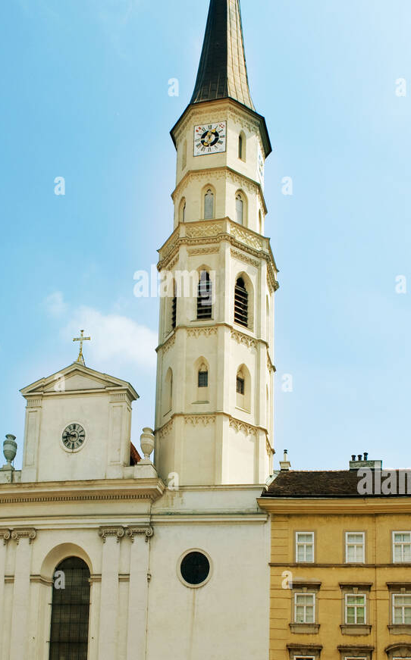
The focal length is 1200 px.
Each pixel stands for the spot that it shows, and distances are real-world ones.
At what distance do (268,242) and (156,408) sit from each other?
9.17 metres

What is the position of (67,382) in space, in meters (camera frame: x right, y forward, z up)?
(-5.72, 49.39, -2.16)

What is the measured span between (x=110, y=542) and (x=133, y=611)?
2903mm

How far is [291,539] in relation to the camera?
45.0 meters

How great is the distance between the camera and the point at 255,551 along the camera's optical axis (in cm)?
4513

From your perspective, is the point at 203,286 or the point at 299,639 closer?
the point at 299,639

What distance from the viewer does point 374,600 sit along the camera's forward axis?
43.7 m

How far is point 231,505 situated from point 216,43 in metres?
23.8

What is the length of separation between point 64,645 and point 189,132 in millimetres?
23772

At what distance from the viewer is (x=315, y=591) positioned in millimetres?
44103

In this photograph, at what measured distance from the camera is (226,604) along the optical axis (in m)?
44.6

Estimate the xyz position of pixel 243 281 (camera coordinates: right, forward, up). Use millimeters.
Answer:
(1676, 52515, 2128)

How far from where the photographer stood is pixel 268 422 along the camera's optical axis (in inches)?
2056

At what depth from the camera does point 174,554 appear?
45835mm

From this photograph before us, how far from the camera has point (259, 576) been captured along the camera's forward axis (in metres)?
44.7

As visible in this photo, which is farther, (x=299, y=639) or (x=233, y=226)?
(x=233, y=226)

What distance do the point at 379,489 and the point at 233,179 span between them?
15980 millimetres

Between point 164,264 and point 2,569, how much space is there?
15.5m

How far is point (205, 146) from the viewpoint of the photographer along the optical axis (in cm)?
5449

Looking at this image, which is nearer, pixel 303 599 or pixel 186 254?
pixel 303 599

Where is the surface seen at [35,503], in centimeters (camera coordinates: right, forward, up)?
(-683, 4796, -697)
